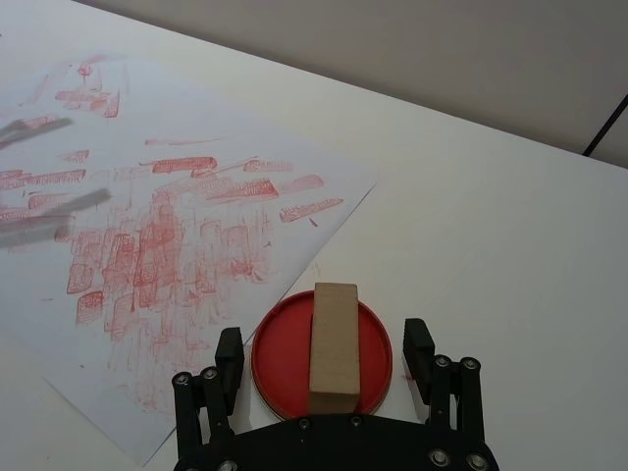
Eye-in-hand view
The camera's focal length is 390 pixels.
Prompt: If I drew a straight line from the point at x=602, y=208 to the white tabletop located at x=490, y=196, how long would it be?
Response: 7.0 cm

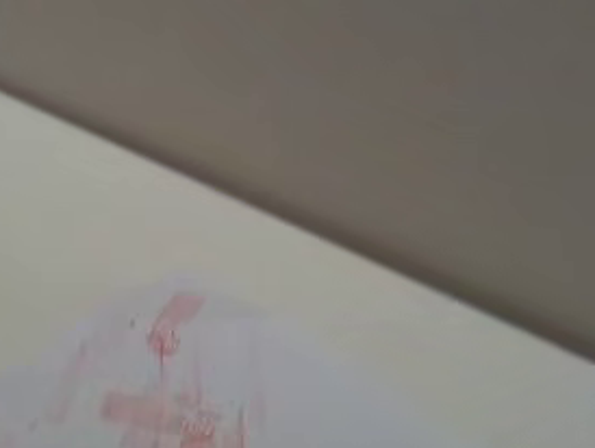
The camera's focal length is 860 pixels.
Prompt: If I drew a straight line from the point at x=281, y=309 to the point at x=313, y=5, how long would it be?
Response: 11.7 cm

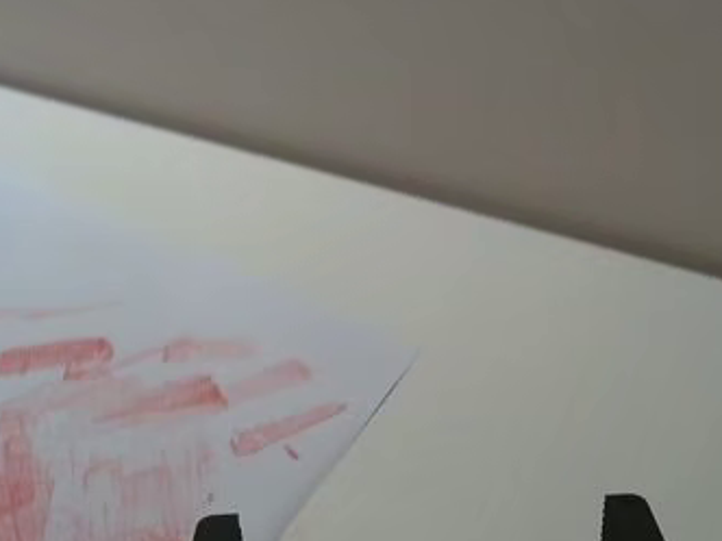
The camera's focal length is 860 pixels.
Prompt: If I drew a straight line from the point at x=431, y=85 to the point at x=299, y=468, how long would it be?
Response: 17.4 cm

